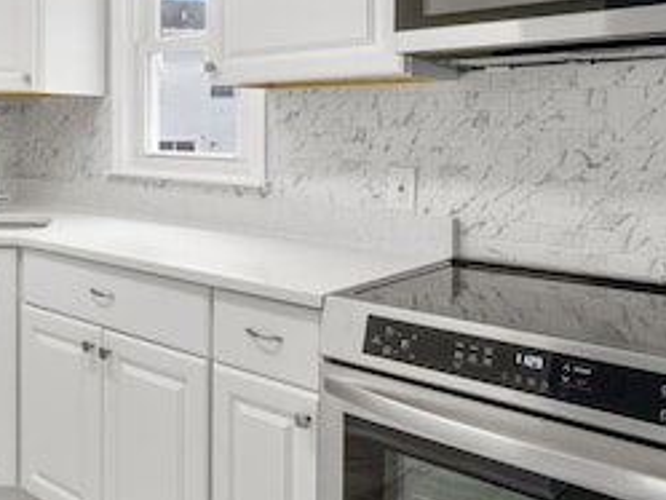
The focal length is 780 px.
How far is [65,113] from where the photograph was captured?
3.07 m

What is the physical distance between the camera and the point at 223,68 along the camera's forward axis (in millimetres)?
2159

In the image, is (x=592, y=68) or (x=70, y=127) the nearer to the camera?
(x=592, y=68)

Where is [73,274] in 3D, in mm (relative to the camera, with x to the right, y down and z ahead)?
(-745, 74, 2177)

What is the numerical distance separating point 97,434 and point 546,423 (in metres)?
1.24

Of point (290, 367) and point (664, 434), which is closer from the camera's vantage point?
point (664, 434)

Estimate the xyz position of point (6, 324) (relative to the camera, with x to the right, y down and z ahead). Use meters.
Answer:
(-1.01, 0.24, 2.32)

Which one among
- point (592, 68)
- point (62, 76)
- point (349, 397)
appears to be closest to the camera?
point (349, 397)

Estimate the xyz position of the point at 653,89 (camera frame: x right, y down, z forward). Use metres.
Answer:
(0.69, -0.37, 1.96)

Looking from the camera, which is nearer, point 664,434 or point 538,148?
point 664,434

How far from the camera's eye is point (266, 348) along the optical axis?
1819mm

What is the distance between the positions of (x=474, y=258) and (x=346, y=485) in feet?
2.53

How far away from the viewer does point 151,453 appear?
2065mm

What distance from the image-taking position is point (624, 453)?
1.41 metres

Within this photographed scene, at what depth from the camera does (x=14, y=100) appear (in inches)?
126

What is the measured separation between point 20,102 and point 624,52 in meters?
2.42

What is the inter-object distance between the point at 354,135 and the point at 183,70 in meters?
0.86

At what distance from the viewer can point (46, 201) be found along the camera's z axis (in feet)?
10.3

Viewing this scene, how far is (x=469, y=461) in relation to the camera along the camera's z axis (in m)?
1.54

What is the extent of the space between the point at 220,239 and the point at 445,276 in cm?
74

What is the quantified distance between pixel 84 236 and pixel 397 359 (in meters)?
1.18

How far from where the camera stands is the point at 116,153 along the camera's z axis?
293 centimetres

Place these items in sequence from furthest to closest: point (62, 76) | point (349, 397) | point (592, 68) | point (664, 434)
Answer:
1. point (62, 76)
2. point (592, 68)
3. point (349, 397)
4. point (664, 434)
